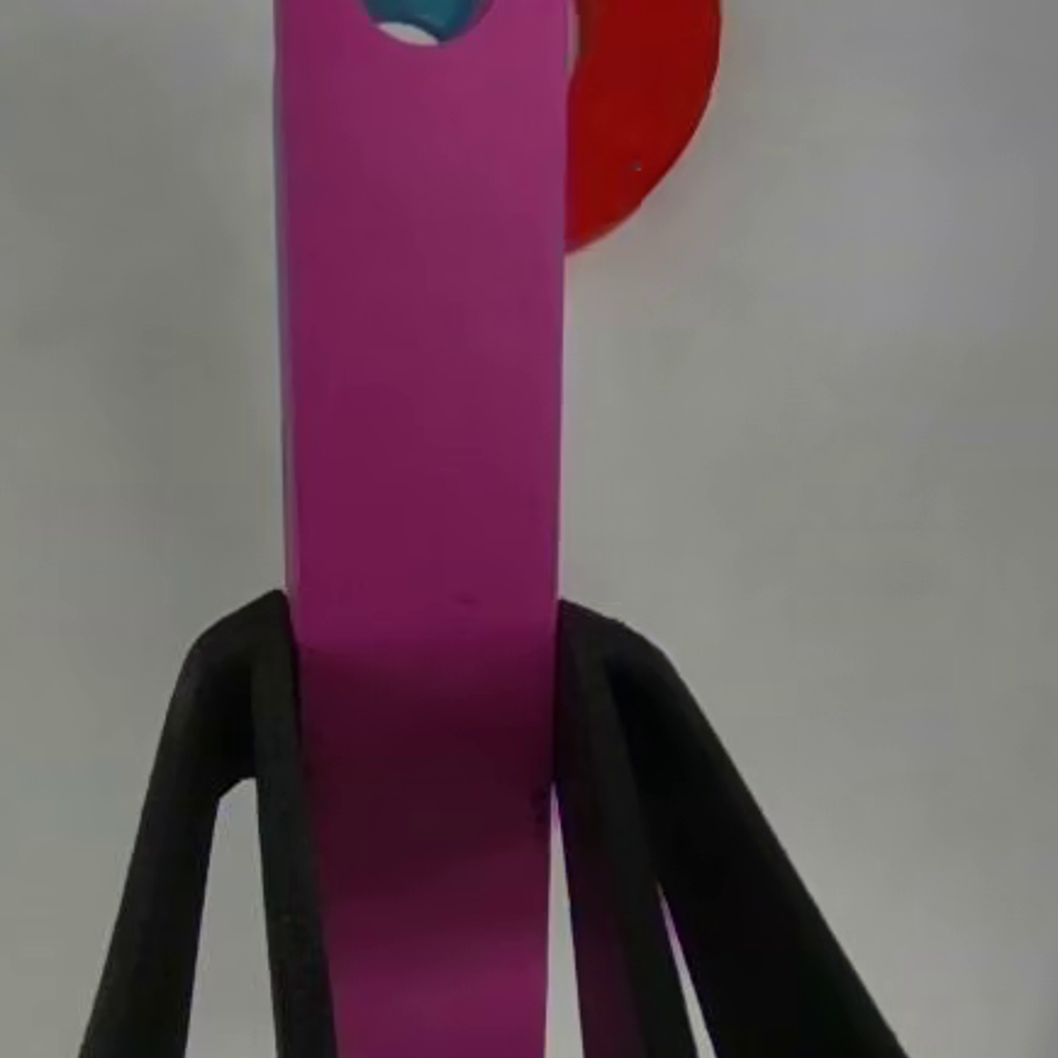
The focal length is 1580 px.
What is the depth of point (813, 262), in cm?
22.1
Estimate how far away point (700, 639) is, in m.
0.218
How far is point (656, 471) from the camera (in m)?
0.218
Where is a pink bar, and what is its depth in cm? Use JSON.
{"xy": [420, 130], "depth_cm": 10.9}
